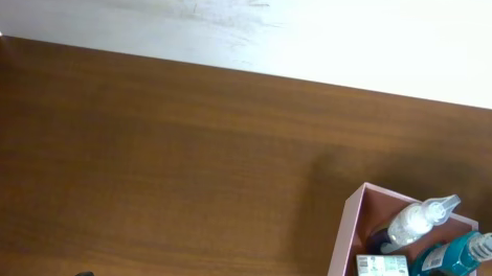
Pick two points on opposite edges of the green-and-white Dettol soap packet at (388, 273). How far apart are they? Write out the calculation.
True size ≈ 8.3 cm
Edges: (358, 273), (407, 273)
Size in the image = 407 - 358 = 49 px
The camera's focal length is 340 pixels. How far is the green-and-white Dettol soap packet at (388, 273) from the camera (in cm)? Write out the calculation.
Distance from the camera = focal length * true size / size in the image = 340 * 8.3 / 49 = 57.6 cm
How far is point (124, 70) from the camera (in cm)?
69.8
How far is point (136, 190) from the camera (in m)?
0.593
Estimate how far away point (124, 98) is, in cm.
67.0
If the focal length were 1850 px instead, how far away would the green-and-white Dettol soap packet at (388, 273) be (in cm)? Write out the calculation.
Distance from the camera = focal length * true size / size in the image = 1850 * 8.3 / 49 = 313.4 cm
